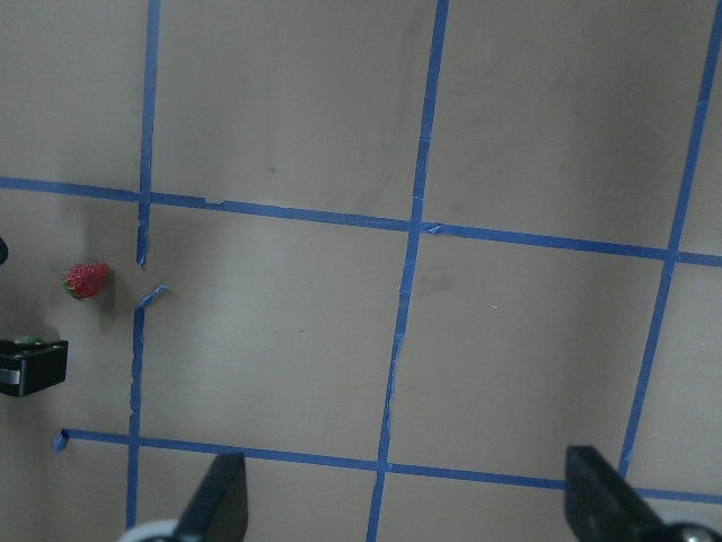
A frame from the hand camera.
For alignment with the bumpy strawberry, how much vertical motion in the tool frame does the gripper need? Up by 0.019 m
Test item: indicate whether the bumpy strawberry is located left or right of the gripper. Left
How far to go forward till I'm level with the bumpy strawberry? Around 0.297 m
